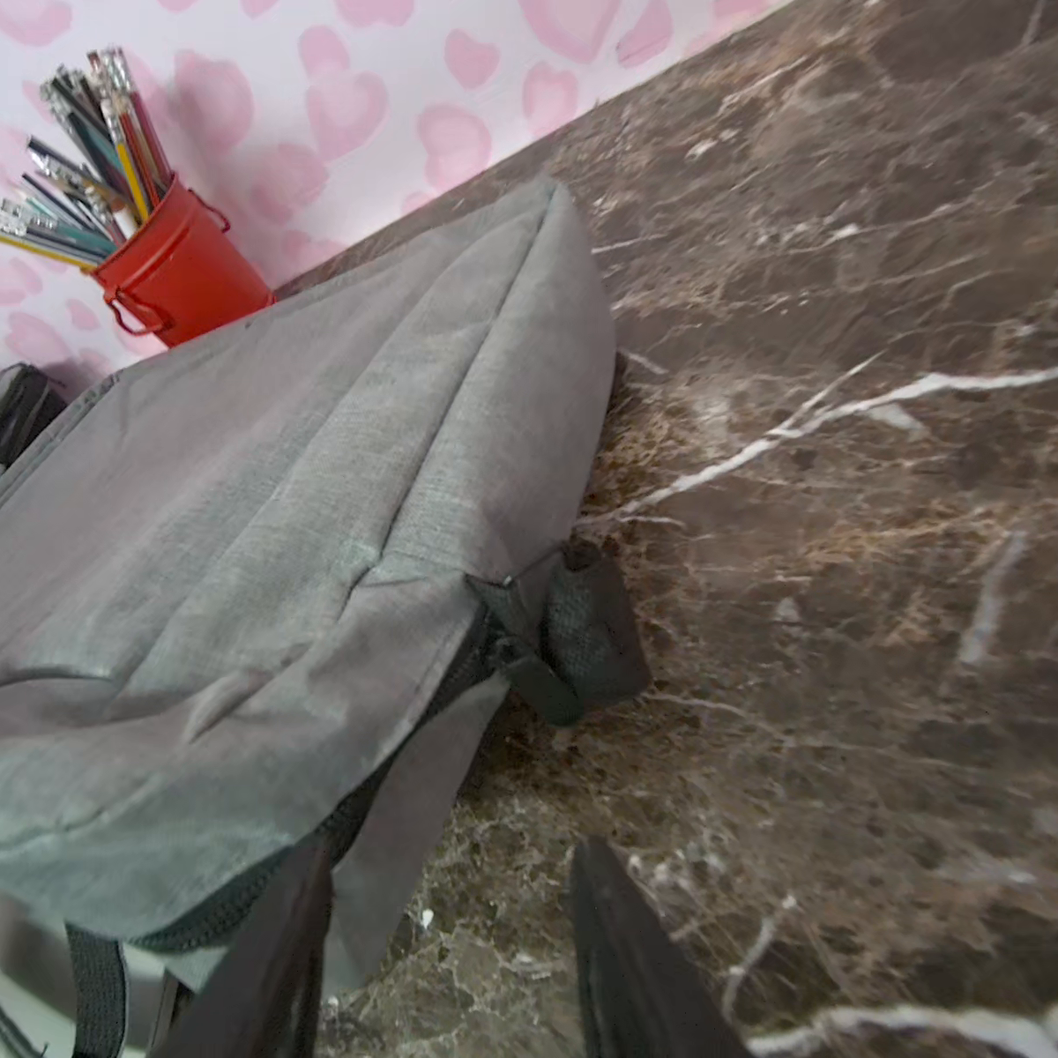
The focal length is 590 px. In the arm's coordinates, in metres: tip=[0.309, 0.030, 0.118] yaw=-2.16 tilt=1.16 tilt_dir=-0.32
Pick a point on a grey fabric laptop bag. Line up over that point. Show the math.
Grey fabric laptop bag: pixel (252, 589)
Spot straight below the gripper: (640, 925)
Offset right in the image ≈ -0.050 m
Offset up in the image ≈ 0.058 m
Image right, in the arm's axes = (cos(yaw), sin(yaw)) = (cos(-2.16), sin(-2.16)) = (-0.556, -0.831)
Image up, in the arm's axes = (-sin(yaw), cos(yaw)) = (0.831, -0.556)
Move = offset right × image right + offset up × image up = -0.050 × (-0.556, -0.831) + 0.058 × (0.831, -0.556) = (0.076, 0.009) m
Target = tip + move = (0.309, 0.030) + (0.076, 0.009) = (0.385, 0.039) m
Distance to move = √(0.076² + 0.009²) = 0.077 m
Lined up before the move (within 0.02 m)? 0.077 ≥ 0.02, so no
